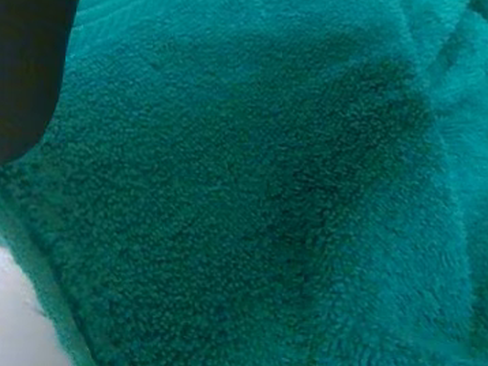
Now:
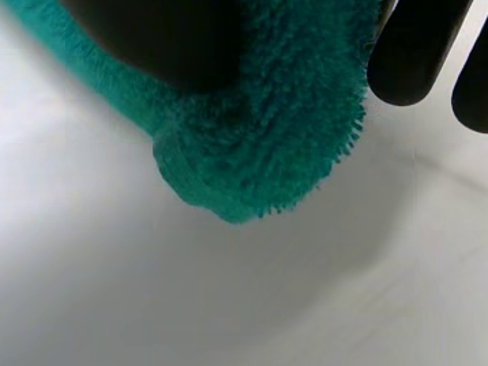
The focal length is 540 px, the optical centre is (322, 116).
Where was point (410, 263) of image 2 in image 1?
out of view
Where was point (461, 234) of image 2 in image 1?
out of view
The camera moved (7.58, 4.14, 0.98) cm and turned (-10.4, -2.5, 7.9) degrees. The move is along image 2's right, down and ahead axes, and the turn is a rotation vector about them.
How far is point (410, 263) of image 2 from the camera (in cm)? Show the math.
Same point in image 1: out of view, so can't triangulate
Depth ≈ 17.8 cm
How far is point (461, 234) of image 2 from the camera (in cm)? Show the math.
Same point in image 1: out of view, so can't triangulate
Depth ≈ 19.3 cm
